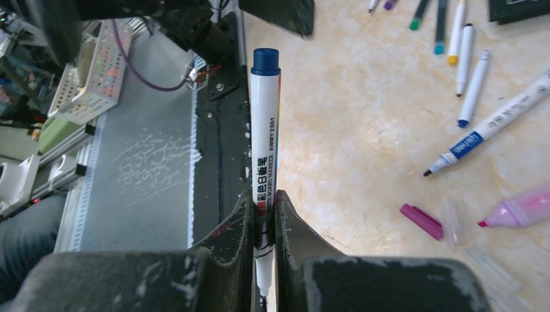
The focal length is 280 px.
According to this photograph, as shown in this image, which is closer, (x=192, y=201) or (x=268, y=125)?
(x=268, y=125)

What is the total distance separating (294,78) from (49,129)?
2.425 meters

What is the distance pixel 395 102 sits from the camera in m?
0.322

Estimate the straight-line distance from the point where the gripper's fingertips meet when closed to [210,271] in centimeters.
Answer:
11.4

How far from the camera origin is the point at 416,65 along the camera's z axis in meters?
0.321

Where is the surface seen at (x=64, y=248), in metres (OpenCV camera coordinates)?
(-0.486, 0.209, 0.639)

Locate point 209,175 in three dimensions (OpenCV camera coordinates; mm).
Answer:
(-105, 28, 448)

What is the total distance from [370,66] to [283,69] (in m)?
0.139

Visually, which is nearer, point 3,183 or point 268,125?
point 268,125

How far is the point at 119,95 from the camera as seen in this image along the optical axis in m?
0.741

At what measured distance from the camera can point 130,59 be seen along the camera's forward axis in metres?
0.791

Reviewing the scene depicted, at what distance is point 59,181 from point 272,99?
2.790 ft

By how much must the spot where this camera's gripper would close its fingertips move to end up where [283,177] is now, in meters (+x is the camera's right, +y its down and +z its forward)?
(0.014, 0.005, 0.226)

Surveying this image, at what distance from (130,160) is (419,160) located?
1.831 feet

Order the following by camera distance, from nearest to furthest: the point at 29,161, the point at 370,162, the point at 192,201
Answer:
the point at 370,162 → the point at 192,201 → the point at 29,161

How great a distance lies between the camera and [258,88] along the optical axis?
96mm

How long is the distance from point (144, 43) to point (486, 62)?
79.7 cm

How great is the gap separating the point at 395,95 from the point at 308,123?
113mm

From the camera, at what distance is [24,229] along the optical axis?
743mm

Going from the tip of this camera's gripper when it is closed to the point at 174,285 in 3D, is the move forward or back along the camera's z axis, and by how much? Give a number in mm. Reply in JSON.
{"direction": "back", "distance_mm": 117}

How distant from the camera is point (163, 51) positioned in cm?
69.4

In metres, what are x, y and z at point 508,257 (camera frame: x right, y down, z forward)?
(0.189, 0.080, 0.225)

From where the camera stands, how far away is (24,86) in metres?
2.588

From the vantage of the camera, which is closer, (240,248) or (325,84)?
(240,248)

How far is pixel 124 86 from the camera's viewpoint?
0.750m

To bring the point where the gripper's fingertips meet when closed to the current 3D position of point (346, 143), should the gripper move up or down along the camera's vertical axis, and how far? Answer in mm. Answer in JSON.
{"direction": "up", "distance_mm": 37}

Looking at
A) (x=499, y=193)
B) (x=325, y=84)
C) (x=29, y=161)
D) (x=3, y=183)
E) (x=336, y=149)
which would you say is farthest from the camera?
(x=29, y=161)
